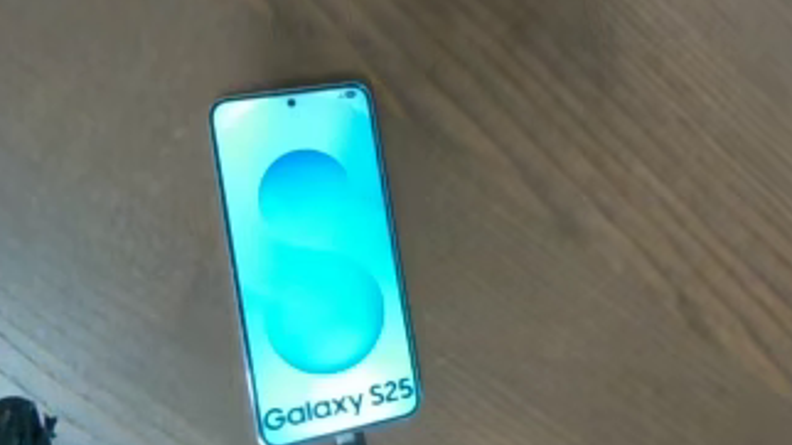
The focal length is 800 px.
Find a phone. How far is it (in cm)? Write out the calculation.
Location: (296, 146)
Edges: (286, 92), (342, 432)
Size in the image = √((342 − 286)² + (432 − 92)²) = 345 px
Real size ≈ 14.4 cm
Depth = focal length × real size ÷ size in the image = 800 × 14.4 ÷ 345 = 33.4 cm
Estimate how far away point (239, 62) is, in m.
0.341
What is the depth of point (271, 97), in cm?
33.8
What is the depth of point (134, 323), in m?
0.317
